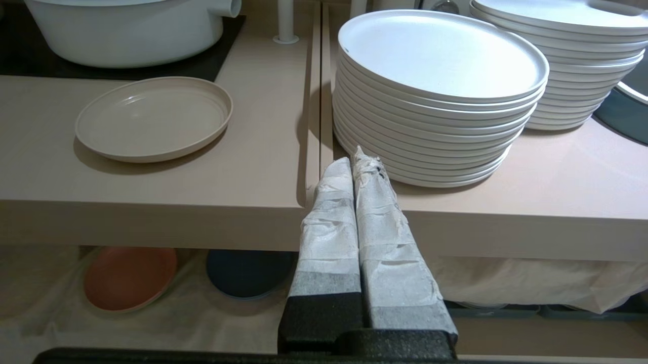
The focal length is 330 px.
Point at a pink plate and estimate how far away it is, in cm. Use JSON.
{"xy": [130, 277], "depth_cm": 73.8}
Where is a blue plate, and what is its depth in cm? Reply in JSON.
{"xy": [248, 272], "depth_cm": 74.8}
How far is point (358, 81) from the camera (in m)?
0.336
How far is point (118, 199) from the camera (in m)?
0.348
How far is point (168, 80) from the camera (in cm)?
50.3
